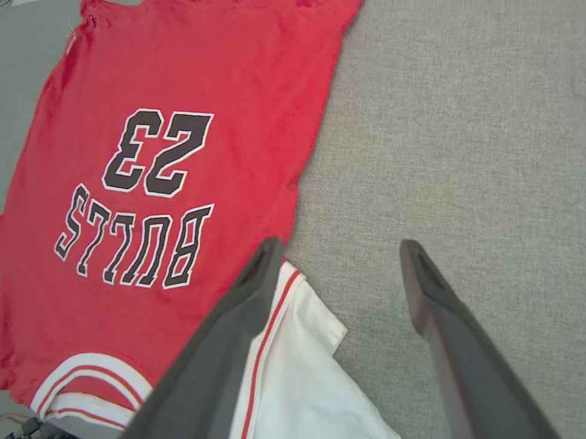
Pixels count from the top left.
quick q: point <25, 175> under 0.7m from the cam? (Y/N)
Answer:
Y
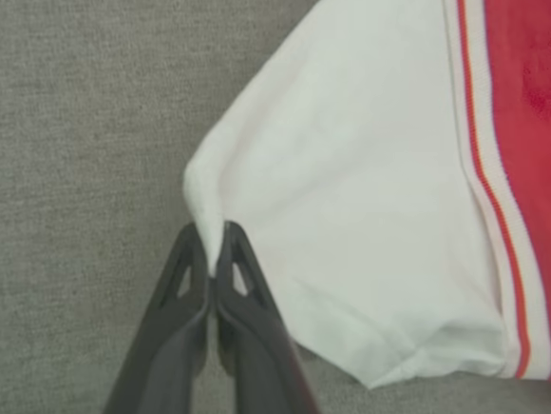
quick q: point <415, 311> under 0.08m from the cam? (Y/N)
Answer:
N
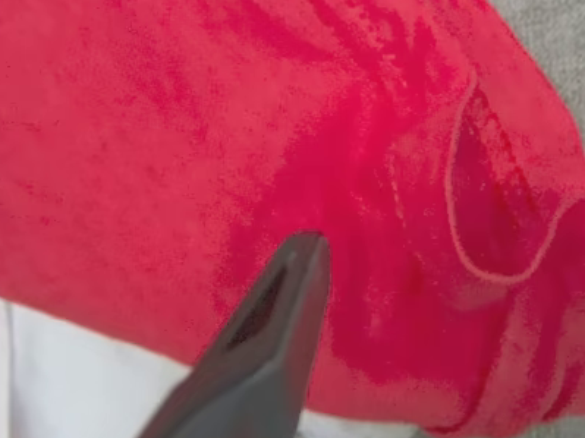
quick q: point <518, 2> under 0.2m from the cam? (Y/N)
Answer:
Y
